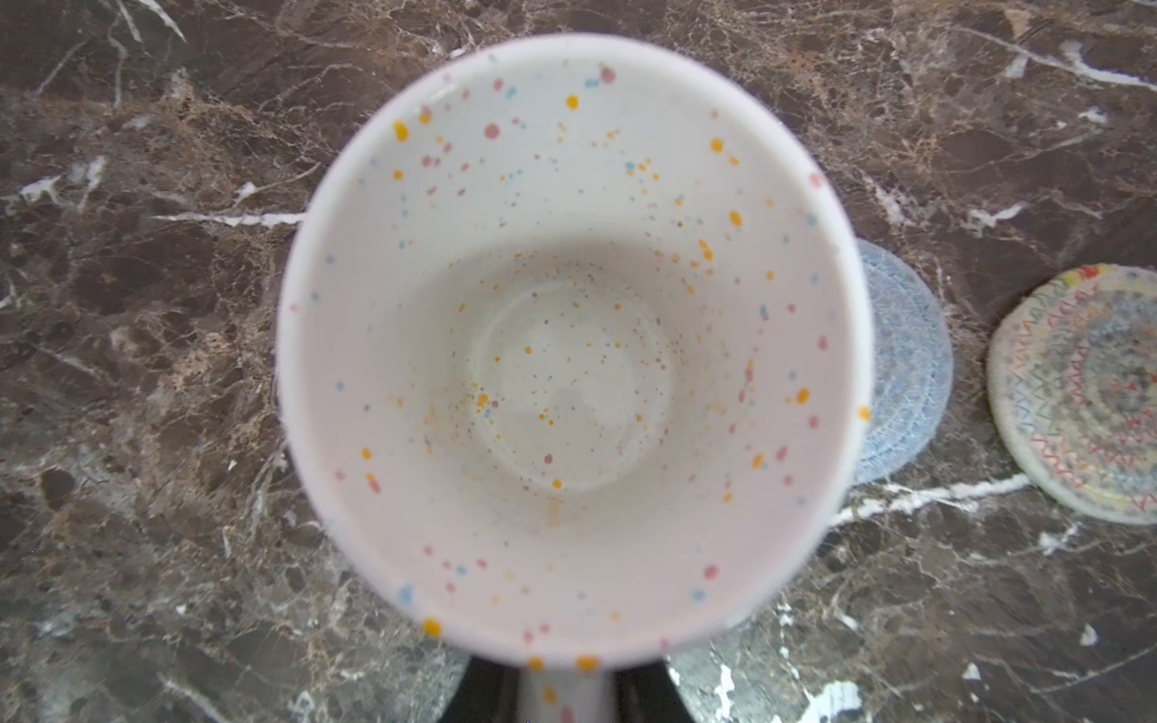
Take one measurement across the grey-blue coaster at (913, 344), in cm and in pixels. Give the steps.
Physical size ≈ 8.4 cm
Endpoints: (903, 466), (906, 264)
Apparent size = sqrt((906 - 903)^2 + (466 - 264)^2) = 202 px
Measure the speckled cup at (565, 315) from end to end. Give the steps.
Physical size ≈ 8.7 cm
Endpoints: (505, 45), (643, 660)
Apparent size = sqrt((643 - 505)^2 + (660 - 45)^2) = 630 px
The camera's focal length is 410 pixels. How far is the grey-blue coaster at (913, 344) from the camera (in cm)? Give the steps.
Depth = focal length * physical size / apparent size = 410 * 8.4 / 202 = 17.0 cm
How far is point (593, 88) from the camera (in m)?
0.07
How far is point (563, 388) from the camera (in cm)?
14.0
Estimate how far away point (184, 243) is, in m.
0.20
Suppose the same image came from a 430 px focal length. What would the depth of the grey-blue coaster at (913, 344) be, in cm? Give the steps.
Depth = focal length * physical size / apparent size = 430 * 8.4 / 202 = 17.9 cm
